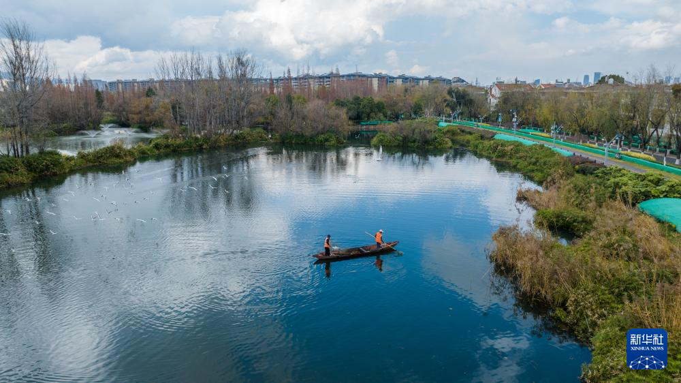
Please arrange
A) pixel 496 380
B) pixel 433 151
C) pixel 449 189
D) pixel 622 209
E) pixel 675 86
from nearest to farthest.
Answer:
pixel 496 380 → pixel 622 209 → pixel 449 189 → pixel 675 86 → pixel 433 151

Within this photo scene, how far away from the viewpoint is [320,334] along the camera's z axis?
1341 cm

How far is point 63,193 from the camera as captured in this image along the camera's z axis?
96.0 feet

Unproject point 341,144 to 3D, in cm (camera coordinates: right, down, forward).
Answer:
(15, -674, 5984)

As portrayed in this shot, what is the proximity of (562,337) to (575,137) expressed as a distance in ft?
149

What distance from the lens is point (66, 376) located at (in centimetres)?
1140

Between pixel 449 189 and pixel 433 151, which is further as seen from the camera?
pixel 433 151

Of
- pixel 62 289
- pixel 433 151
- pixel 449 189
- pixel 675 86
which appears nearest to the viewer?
pixel 62 289

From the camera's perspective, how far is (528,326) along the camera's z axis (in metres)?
14.0

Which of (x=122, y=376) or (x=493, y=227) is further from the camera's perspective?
(x=493, y=227)

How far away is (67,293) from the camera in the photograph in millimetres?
15430

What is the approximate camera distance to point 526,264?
53.0ft

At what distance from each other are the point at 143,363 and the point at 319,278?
7.15m

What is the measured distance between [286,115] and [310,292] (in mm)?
49287

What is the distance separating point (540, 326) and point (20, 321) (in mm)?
17396

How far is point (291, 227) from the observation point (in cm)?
2253

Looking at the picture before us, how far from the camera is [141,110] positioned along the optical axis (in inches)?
2985

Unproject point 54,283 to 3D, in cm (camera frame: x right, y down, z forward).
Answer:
(-1115, 359, 1612)

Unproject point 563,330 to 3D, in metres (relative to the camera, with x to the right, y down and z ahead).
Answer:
(7.41, 4.61, 13.77)

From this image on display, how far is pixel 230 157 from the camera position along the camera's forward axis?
155 feet

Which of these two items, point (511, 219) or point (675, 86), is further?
point (675, 86)

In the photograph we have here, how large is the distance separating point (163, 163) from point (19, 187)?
13427mm

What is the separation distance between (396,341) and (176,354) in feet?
22.1
